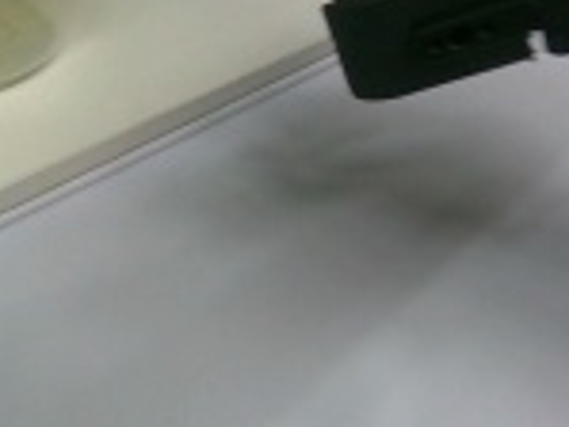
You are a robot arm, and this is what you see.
Q: Is the point at column 372, row 66 in front of the point at column 234, row 188, as seen from the camera? Reply YES or NO.
A: YES
Q: Estimate the distance between the camera and the point at column 265, row 196. Use metres. Reply in plain English.
A: The point at column 265, row 196 appears at a camera distance of 0.246m.
Q: What depth does the camera see the point at column 490, row 284 at (metres)? Reply in plain English.
A: Measured from the camera, the point at column 490, row 284 is 0.246m away.
Q: Distance of the point at column 200, row 345 from the lens (metres)? Reply in plain English.
A: The image puts the point at column 200, row 345 at a depth of 0.200m.
Q: 0.3m: is the point at column 379, row 352 farther than that from the camera? Reply YES or NO.
A: NO
Q: please estimate depth for the point at column 567, row 287
Use metres. Reply in plain English.
A: The estimated depth of the point at column 567, row 287 from the camera is 0.254m.
